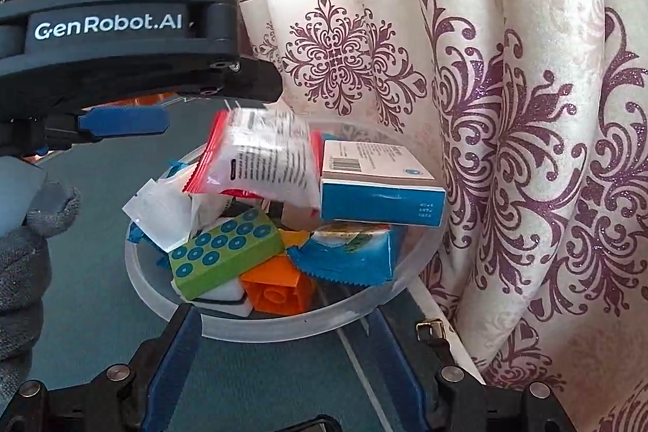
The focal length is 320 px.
Q1. The green studded brick seen at <225, 251> or the bowl, farther from camera?
A1. It's the green studded brick.

Q2. whats closer to the camera the blue wrapper or the patterned curtain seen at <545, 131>
A2. Pretty sure it's the patterned curtain.

Q3. What depth does the camera see the packet at?
A3. I'd say 0.152 metres.

Q4. Tell me how far into the scene the orange brick seen at <278, 293> sits, measured from the camera.
A4. Maybe 0.169 metres.

